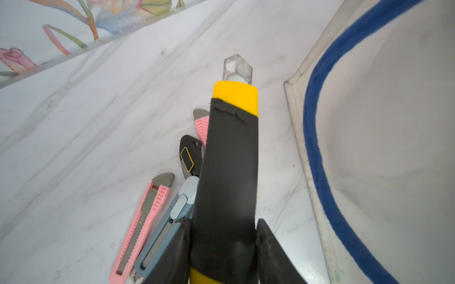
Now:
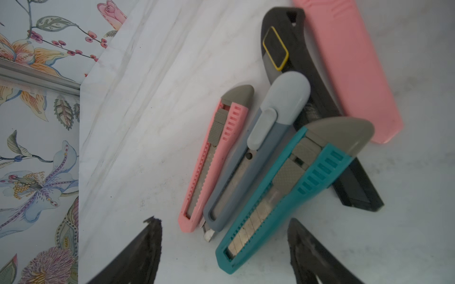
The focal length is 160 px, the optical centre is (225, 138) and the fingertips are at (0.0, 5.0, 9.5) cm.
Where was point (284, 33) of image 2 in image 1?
[191, 152]
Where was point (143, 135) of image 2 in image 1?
[62, 202]
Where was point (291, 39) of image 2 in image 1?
[195, 156]
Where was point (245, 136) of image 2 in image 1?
[169, 209]
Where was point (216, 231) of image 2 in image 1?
[145, 277]
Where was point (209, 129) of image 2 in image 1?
[142, 202]
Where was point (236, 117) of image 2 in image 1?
[162, 194]
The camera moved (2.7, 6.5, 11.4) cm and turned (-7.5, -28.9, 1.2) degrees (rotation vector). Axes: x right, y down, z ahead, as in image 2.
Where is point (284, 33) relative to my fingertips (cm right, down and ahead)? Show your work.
Match in image 1: (191, 152)
Lens distortion: small, but non-square pixels can throw off triangulation
Depth by eye ≈ 12.6 cm
Right of the camera ≈ 4.6 cm
Down from the camera ≈ -7.8 cm
Offset = (right, down, depth) − fingertips = (4.6, -7.8, 12.6) − (0.0, 5.0, 9.5) = (4.6, -12.8, 3.1) cm
If I closed now, would that point be between the fingertips? no
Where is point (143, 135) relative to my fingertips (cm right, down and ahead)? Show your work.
Match in image 1: (62, 202)
Lens distortion: small
Corrected for the turn = (62, 202) rotated by (7.5, 28.9, -1.2) degrees = (181, 167)
Parallax in x = 181 − 143 = 38 px
Pixels from centre = 181 − 225 = -44 px
Depth = (focal length × move right − pixels from centre × move ahead) / parallax = (160 × 2.7 − (-44) × 11.4) / 38 = (432 − (-501.6)) / 38 = 933.6 / 38 = 24.6 cm
Right of the camera = (x − centre x) × depth / focal length = (143 − 225) × 24.6 / 160 = -12.6 cm
Down from the camera = (y − centre y) × depth / focal length = (135 − 138) × 24.6 / 160 = -0.5 cm
Offset = (right, down, depth) − fingertips = (-12.6, -0.5, 24.6) − (0.0, 5.0, 9.5) = (-12.6, -5.5, 15.1) cm
If I closed now, would that point be between the fingertips? no
